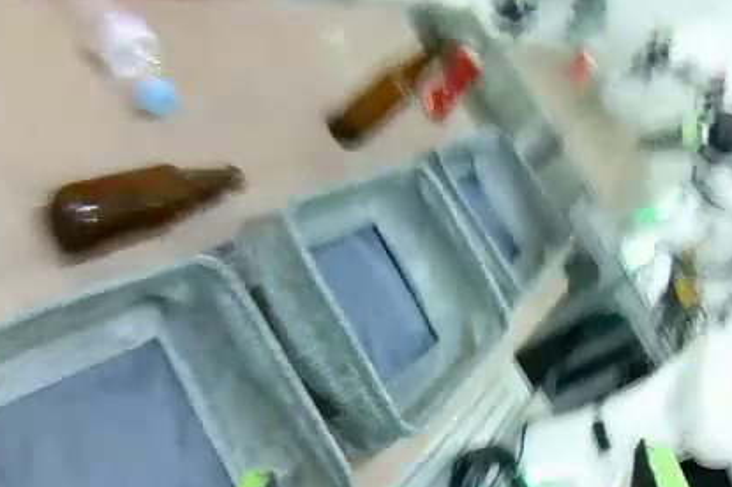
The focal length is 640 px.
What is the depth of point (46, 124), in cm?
50.0
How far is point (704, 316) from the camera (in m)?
2.019
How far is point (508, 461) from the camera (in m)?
0.924
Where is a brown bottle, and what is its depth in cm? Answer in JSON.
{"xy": [90, 212], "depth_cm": 44.1}
